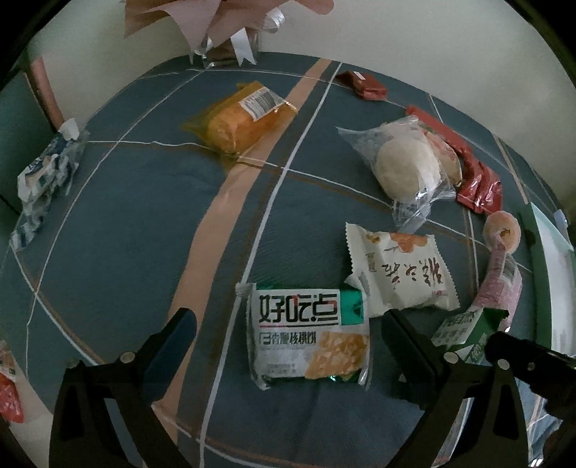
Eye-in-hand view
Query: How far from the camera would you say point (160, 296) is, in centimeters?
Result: Around 13.1 cm
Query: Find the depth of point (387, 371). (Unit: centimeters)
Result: Around 11.6 cm
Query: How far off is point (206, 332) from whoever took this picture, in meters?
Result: Around 0.123 m
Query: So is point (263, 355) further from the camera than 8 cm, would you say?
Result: Yes
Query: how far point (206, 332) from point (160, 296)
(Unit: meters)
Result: Around 0.042 m
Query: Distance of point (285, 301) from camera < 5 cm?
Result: No
